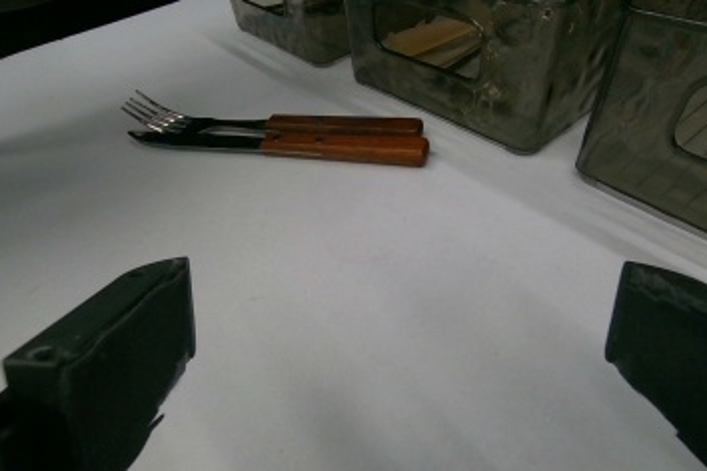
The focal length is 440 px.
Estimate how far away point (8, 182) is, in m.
0.280
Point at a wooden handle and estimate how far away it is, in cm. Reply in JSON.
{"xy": [380, 150], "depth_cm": 23.4}
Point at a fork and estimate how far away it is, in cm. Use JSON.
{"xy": [156, 116], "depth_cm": 31.0}
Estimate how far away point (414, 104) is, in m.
0.276
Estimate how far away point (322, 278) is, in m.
0.189
